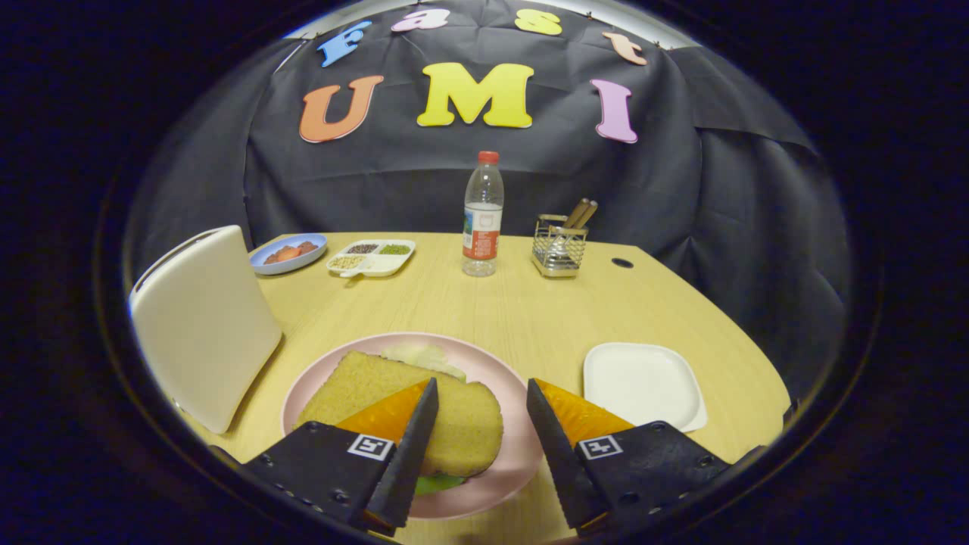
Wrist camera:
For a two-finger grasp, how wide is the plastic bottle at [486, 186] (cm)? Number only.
5.7
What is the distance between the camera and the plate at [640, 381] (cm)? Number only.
21.3
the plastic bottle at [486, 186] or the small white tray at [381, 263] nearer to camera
plastic bottle
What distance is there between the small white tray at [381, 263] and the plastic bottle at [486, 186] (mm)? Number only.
239
